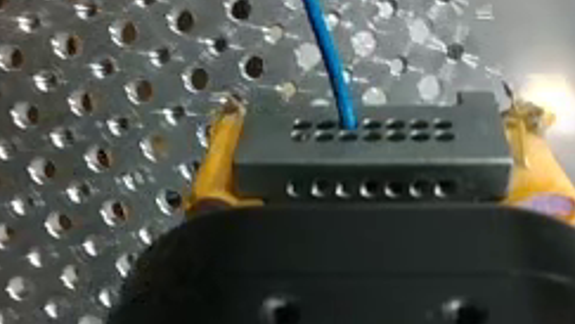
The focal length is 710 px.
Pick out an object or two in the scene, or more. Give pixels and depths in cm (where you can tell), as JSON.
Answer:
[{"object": "black connector", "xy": [375, 162], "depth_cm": 11.6}, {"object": "blue cable", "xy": [320, 22]}]

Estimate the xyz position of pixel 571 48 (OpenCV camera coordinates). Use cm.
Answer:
(10.1, -4.0, 24.9)

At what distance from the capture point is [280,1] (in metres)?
0.251

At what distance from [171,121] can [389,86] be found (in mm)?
78

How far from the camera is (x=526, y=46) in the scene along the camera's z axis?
9.82 inches

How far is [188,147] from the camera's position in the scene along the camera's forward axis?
0.257 m

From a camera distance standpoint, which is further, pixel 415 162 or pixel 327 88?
pixel 327 88

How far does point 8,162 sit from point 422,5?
15.5cm

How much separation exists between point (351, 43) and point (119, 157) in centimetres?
9.1

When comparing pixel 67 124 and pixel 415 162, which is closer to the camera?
pixel 415 162

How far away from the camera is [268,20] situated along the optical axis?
252mm

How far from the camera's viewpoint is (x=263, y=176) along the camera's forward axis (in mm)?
119

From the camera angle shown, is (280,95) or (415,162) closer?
(415,162)

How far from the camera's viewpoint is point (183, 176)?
0.258 metres

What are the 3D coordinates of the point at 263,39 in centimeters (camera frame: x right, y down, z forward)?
(-0.8, -4.3, 25.2)

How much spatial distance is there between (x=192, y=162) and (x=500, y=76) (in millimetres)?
114

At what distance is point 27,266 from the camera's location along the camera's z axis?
26.5 centimetres

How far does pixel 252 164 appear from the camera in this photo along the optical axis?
0.388 feet
